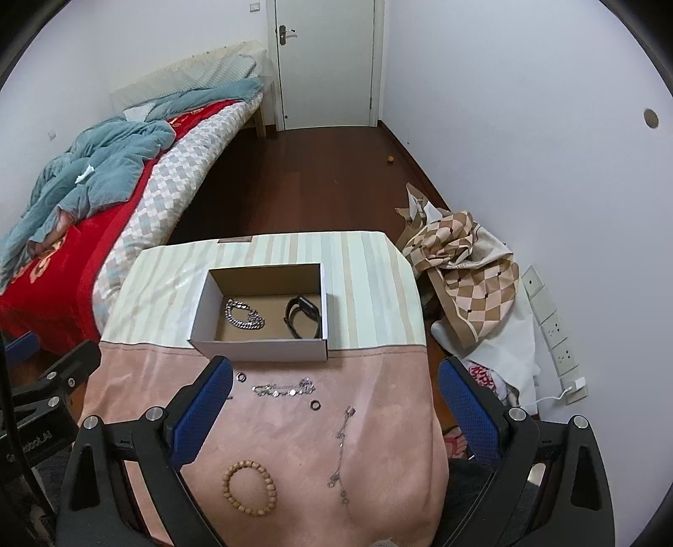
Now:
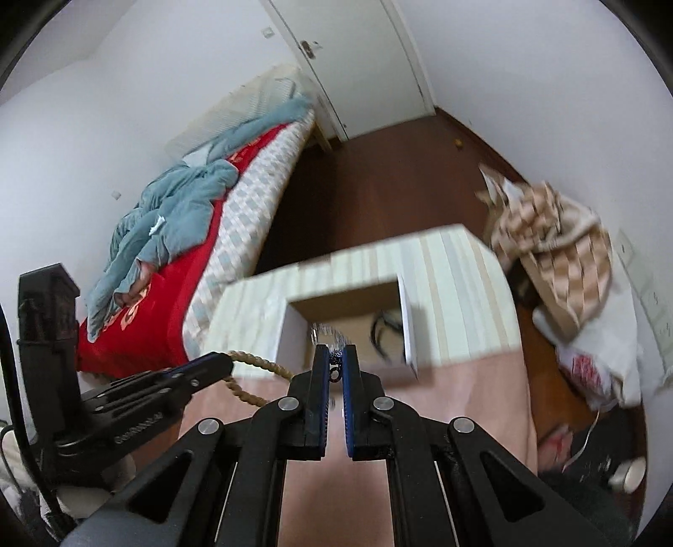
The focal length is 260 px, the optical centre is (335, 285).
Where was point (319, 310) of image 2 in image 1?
[236, 285]
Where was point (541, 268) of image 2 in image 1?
[446, 284]
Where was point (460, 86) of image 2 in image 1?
[411, 108]
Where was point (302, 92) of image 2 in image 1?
[259, 74]
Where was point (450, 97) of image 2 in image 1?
[397, 116]
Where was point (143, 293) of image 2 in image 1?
[57, 245]
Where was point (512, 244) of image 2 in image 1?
[422, 258]
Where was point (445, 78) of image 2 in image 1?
[399, 97]
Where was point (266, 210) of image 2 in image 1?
[193, 180]
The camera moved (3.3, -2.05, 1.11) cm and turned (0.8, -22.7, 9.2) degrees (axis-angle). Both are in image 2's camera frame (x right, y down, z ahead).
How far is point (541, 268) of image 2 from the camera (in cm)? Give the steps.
Match in image 1: (446, 284)
Lens distortion: too large to triangulate
Depth ≈ 52.6 cm
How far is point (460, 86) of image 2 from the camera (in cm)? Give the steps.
Match in image 1: (411, 108)
Lens distortion: too large to triangulate
Depth ≈ 107.2 cm
